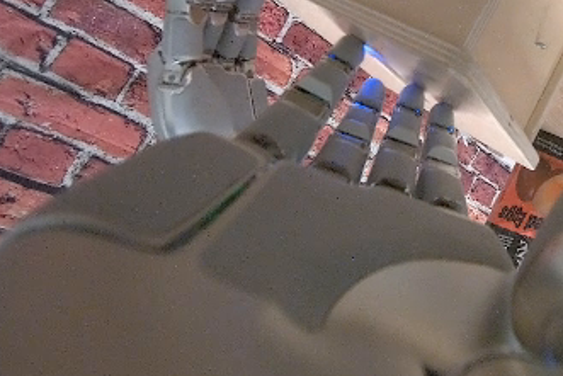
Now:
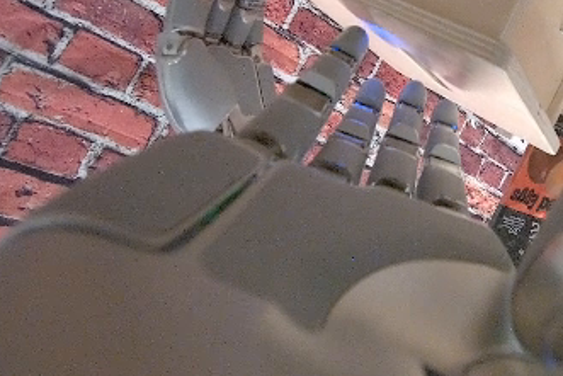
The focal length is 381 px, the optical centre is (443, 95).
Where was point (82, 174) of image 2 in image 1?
[67, 182]
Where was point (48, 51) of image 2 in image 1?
[40, 59]
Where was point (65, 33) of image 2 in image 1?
[58, 41]
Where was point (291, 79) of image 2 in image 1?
[284, 90]
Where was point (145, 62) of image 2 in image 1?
[137, 71]
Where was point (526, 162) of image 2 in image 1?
[514, 180]
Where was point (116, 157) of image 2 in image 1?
[103, 165]
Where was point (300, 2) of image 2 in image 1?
[293, 16]
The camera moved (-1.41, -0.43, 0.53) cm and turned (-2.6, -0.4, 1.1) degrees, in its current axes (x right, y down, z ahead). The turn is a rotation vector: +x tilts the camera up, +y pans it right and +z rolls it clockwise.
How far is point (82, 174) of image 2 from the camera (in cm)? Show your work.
Match in image 1: (67, 182)
Lens distortion: small, but non-square pixels can throw off triangulation
Depth: about 61.8 cm
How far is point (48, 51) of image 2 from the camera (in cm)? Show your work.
Match in image 1: (40, 59)
Lens distortion: small
Corrected for the turn = (40, 59) rotated by (2.6, 0.4, -1.1) degrees = (43, 50)
Shift in x = 43 - 48 = -5 px, too small to triangulate
Depth: about 56.9 cm
